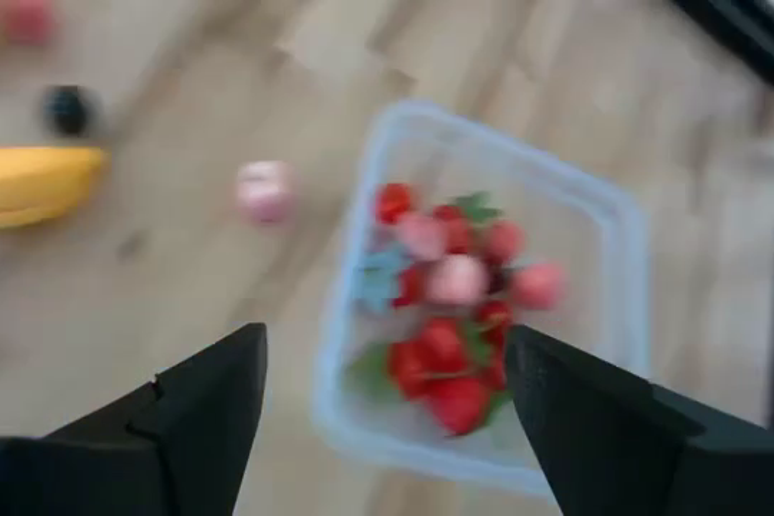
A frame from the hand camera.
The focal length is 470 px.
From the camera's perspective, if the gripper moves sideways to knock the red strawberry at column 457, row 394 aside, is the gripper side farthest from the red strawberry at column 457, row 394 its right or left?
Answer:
left
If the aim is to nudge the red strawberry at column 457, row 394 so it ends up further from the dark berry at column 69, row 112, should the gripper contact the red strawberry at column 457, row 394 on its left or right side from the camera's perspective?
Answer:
left
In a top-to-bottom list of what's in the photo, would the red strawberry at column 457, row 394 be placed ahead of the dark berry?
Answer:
no
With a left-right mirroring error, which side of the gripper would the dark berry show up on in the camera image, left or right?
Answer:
right
